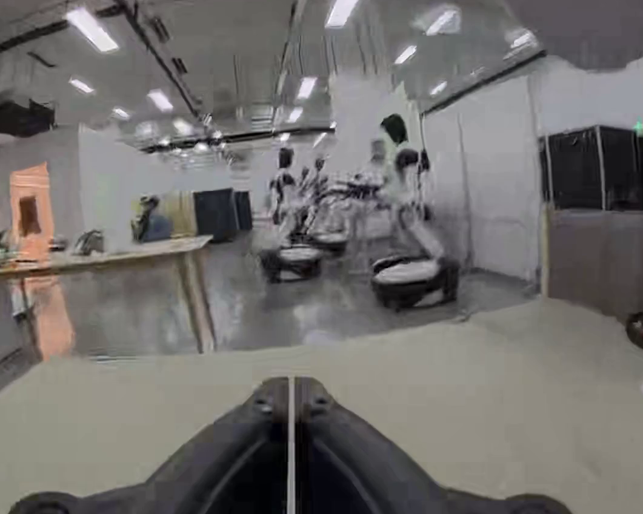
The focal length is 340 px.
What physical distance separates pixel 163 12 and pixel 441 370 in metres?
7.547

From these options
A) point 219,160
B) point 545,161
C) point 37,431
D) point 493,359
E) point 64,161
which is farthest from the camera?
point 219,160

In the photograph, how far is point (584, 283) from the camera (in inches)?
40.18

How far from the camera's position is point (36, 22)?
146.38 inches

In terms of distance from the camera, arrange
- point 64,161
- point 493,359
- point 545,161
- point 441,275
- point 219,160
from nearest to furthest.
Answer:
point 493,359, point 441,275, point 545,161, point 64,161, point 219,160

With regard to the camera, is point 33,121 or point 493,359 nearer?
point 493,359

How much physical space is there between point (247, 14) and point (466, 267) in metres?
6.374

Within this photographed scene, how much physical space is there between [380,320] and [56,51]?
846.2 cm

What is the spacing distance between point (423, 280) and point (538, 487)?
2213mm

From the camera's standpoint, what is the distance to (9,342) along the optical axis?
6.230 ft

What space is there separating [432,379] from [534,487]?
42.8 centimetres

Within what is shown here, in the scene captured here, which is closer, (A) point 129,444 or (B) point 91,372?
(A) point 129,444

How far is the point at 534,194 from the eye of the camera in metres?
2.532

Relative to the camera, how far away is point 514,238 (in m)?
2.849

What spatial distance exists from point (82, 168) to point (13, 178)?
6.100ft

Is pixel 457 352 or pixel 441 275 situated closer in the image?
pixel 457 352

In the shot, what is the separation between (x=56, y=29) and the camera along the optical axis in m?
2.882

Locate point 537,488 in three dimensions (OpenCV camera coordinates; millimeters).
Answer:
(358, 382, 414)

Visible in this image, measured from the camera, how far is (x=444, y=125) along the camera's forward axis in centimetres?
355.8

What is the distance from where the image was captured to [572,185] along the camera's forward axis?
3.562 meters

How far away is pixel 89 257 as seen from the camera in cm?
175.6

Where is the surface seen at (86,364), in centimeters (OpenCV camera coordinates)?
(-81.6, 39.8, 99.3)

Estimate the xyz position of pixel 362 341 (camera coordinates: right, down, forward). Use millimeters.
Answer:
(138, 286, 1137)
